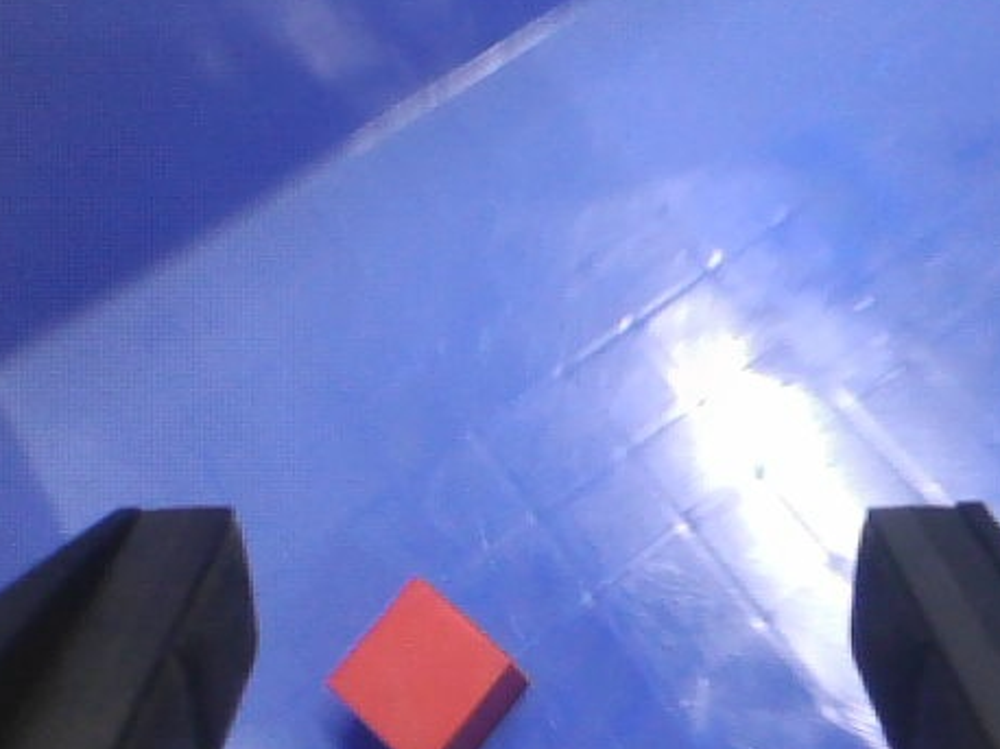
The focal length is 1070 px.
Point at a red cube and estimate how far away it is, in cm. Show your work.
Location: (426, 680)
Endpoints: (382, 740), (478, 625)
Size in the image = sqrt((478 - 382)**2 + (740 - 625)**2) = 150 px
Physical size ~ 3.4 cm
Depth = focal length * physical size / size in the image = 1070 * 3.4 / 150 = 24.3 cm
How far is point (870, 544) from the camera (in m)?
0.107
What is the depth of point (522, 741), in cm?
29.0
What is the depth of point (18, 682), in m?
0.083
